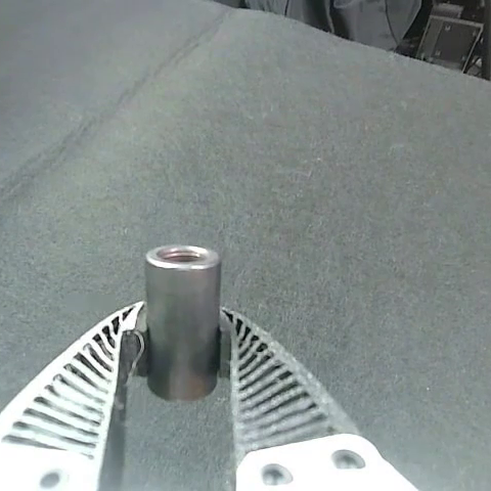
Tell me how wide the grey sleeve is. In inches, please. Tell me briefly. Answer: The grey sleeve measures 0.7 inches across.
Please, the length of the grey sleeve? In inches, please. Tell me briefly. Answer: A ruler laid along the grey sleeve would read about 1.6 inches.
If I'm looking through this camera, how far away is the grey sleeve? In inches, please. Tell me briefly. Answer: From the lens, the grey sleeve is about 4.6 inches away.
